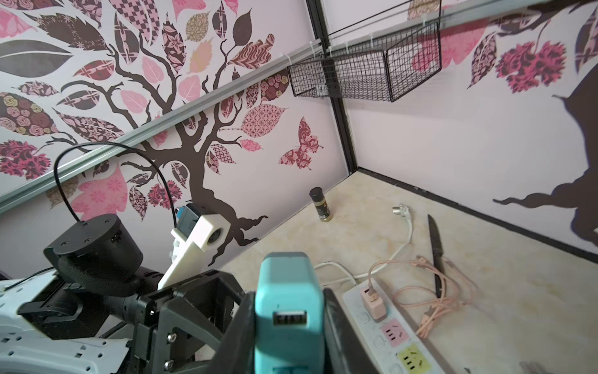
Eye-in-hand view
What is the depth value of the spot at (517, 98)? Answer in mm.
410
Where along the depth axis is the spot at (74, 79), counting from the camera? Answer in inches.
17.5
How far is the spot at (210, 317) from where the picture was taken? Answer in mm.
259
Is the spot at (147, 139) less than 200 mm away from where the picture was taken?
no
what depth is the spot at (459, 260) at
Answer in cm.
47.8
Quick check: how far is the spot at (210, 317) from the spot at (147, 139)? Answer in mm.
491
